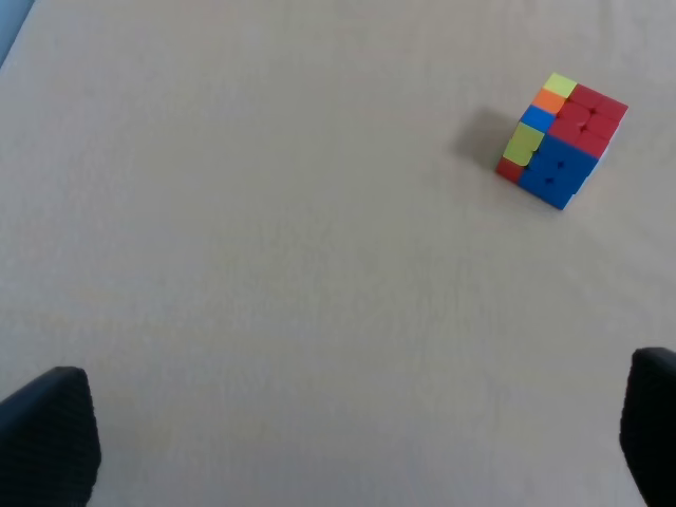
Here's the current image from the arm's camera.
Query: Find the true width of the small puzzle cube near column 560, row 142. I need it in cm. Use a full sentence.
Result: A gripper closing on the small puzzle cube near column 560, row 142 needs an opening of about 5.3cm.
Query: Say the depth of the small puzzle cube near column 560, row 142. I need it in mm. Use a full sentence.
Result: The estimated depth of the small puzzle cube near column 560, row 142 from the camera is 397mm.
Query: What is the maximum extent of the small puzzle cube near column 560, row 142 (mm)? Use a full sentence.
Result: In the real world, the longest dimension of the small puzzle cube near column 560, row 142 is about 76mm.
